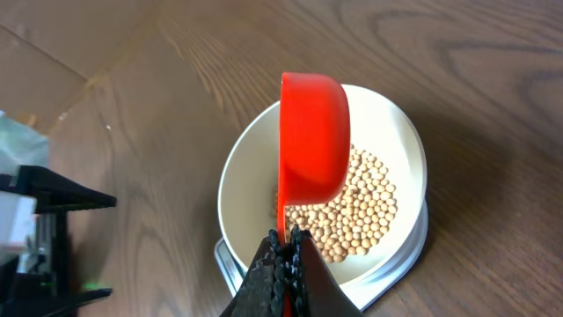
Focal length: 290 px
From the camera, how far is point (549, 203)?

22.2 centimeters.

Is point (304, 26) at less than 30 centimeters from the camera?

No.

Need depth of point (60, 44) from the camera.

73.3 centimeters.

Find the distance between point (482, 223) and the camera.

23.6 centimeters.

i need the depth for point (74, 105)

81.0 centimeters.

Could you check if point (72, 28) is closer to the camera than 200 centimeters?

Yes.

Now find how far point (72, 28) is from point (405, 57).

81.1 centimeters.

